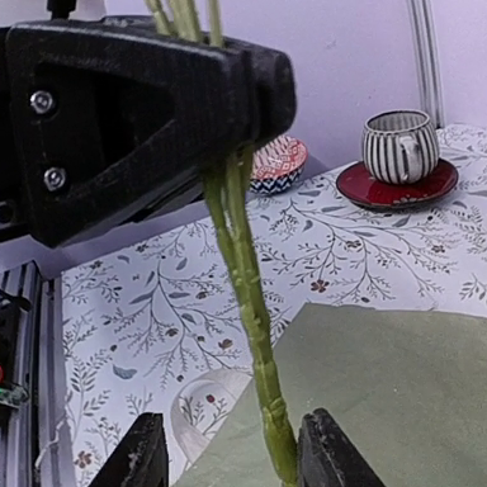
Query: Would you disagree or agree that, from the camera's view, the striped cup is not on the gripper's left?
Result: Agree.
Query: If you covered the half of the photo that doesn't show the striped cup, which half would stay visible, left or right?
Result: Right.
